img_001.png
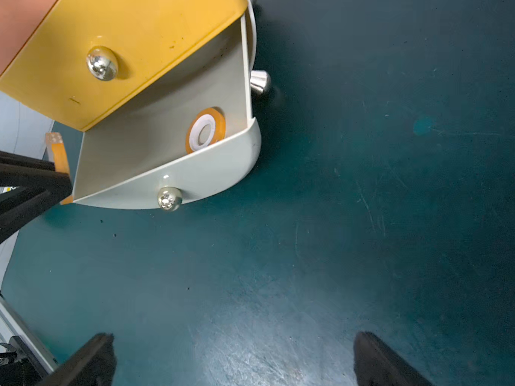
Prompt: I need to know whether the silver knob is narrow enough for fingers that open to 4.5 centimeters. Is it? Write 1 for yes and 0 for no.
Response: 1

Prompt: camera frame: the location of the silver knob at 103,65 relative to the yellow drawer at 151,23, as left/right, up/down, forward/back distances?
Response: 4.0 centimeters left; 2.3 centimeters down; 1.1 centimeters forward.

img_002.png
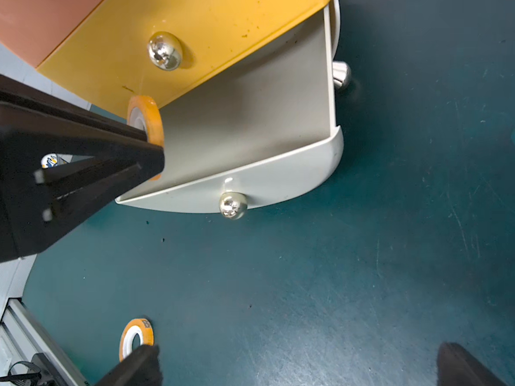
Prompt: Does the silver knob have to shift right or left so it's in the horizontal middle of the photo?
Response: Right.

